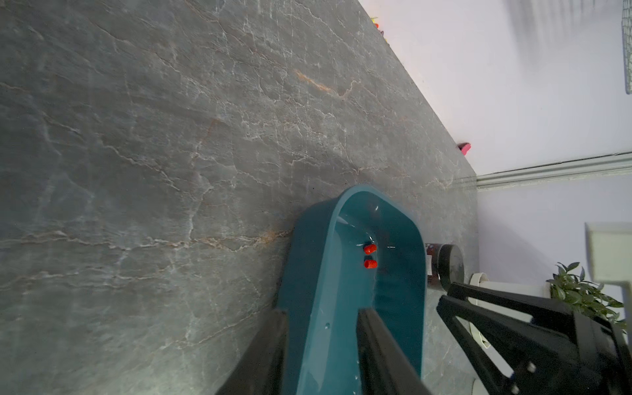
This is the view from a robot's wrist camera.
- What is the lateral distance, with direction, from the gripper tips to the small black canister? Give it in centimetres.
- Right 18.9 centimetres
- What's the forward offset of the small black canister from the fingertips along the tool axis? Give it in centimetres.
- 19.6 centimetres
